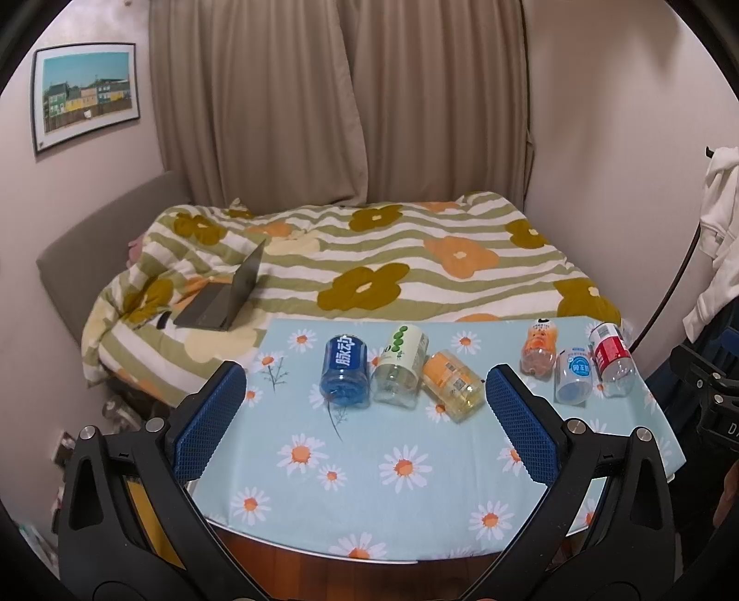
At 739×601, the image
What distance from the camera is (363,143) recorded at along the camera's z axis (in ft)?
4.35

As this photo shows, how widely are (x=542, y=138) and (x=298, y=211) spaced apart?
139.3 centimetres

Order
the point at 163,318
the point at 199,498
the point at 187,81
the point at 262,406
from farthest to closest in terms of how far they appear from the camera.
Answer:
the point at 187,81 > the point at 163,318 > the point at 262,406 > the point at 199,498

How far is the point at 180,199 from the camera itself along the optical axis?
4.696ft

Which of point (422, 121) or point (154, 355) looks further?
point (422, 121)

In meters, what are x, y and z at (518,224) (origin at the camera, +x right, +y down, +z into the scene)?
(0.710, -0.275, 1.192)

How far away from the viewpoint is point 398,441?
0.33 m

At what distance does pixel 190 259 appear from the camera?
1.02 metres

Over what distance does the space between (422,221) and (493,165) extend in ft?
2.39

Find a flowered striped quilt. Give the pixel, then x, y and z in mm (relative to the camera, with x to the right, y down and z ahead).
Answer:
(369,258), at (6, -90, 1060)

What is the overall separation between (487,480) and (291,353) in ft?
1.20

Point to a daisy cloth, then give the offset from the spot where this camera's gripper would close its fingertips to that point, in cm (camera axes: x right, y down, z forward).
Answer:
(407,467), offset (4.9, 19.5, 16.6)

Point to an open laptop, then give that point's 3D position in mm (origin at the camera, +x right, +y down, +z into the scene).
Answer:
(221, 301), at (-516, 65, 910)

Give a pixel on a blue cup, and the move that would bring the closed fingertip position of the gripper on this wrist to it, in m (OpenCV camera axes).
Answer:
(345, 376), offset (-0.029, 0.087, 0.226)

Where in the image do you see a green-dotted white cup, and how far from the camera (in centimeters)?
(399, 372), 36.4 centimeters

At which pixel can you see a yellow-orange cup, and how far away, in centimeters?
(453, 384), 33.8 centimeters

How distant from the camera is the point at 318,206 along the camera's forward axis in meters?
1.53

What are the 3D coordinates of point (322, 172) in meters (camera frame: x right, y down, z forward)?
(-0.251, -0.609, 1.475)

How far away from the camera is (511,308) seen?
26.74 inches

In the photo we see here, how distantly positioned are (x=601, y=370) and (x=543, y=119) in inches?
54.26

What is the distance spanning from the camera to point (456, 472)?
11.15 inches

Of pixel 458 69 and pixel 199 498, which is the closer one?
pixel 199 498

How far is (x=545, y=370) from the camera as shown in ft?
1.20
